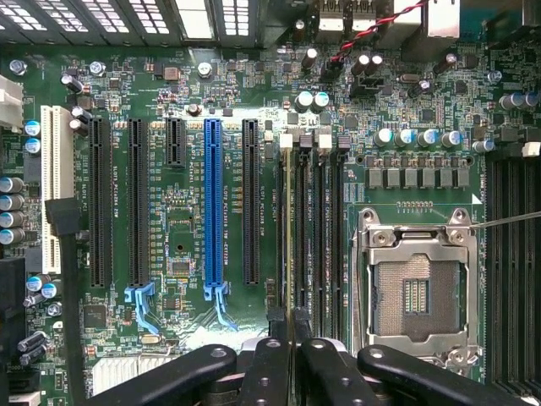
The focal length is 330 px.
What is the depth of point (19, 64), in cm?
17.8
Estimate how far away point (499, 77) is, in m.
0.195
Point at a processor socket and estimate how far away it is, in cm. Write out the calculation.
Location: (418, 270)
Opposite edges: (357, 290), (477, 290)
Apparent size = 477 - 357 = 120 px
Physical size ≈ 7.2 cm
Distance = focal length × physical size / apparent size = 330 × 7.2 / 120 = 19.8 cm
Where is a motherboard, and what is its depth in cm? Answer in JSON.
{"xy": [245, 185], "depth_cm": 18.4}
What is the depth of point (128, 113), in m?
0.183
